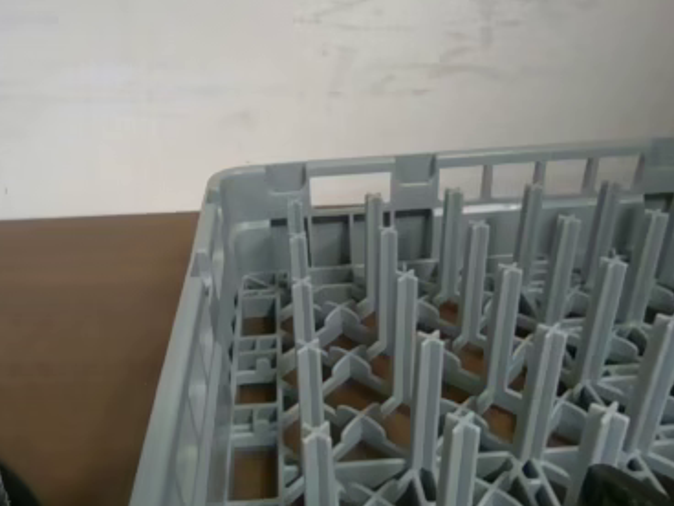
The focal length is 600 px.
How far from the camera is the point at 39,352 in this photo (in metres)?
0.41

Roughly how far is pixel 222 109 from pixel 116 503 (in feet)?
1.29

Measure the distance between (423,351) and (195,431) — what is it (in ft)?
0.34

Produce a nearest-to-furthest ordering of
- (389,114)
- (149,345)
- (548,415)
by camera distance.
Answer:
1. (548,415)
2. (149,345)
3. (389,114)

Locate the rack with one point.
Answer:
(477, 349)

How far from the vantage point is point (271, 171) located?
1.431 feet

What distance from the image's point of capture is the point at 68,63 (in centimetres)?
55.5

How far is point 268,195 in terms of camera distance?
44.1cm

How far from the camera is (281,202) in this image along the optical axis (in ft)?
1.46

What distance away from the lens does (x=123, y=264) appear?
0.53 m

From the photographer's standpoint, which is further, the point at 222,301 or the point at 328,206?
the point at 328,206

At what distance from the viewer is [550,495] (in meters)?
0.28

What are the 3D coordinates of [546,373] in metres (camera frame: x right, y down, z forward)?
(0.095, 0.055, 0.277)

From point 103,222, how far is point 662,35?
564 millimetres

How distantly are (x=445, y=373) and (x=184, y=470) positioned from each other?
19.1cm

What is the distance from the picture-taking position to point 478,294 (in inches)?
15.41

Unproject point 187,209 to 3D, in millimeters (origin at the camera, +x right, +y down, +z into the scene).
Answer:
(-161, -46, 629)

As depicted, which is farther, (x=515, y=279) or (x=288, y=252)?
(x=288, y=252)
